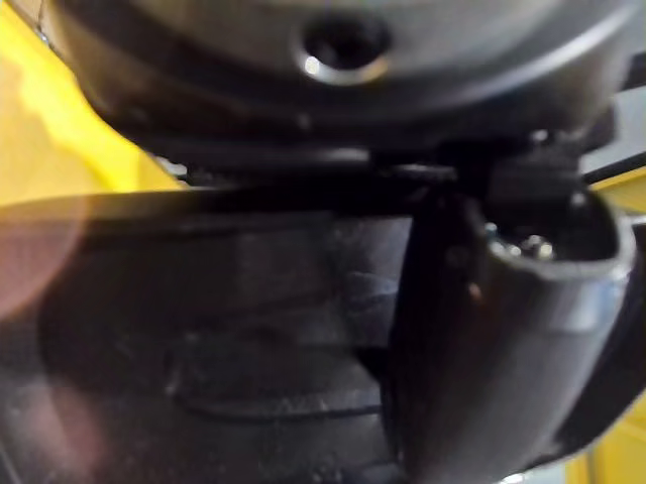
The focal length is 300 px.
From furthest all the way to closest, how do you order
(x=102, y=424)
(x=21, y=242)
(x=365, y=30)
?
(x=102, y=424) > (x=21, y=242) > (x=365, y=30)

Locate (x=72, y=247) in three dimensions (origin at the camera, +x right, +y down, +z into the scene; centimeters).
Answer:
(-5.8, -0.3, 6.6)

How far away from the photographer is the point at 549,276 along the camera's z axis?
0.041m

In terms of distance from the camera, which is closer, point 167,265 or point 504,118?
point 504,118

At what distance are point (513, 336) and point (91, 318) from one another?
0.092m

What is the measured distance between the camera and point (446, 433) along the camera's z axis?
0.209 ft

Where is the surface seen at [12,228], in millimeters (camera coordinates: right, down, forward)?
(-68, -7, 62)

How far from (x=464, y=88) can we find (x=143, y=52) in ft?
0.154

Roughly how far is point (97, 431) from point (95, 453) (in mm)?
10

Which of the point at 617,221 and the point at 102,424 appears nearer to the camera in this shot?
the point at 617,221

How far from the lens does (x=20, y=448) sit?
8.7 cm

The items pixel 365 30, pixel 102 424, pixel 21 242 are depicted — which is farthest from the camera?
pixel 102 424

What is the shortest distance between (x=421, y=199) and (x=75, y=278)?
81 mm

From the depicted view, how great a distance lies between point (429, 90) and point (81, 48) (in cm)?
5.3

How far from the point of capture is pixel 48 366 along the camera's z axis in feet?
0.257

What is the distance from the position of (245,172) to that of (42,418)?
0.312 feet

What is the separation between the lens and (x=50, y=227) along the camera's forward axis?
0.063m

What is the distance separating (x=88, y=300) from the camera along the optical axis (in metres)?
0.073

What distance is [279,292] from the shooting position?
0.246 feet

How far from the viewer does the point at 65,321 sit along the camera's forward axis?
7.4cm

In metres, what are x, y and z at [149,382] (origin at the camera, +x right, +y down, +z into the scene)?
(-0.052, 0.034, 0.084)

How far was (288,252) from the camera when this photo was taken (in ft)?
0.229
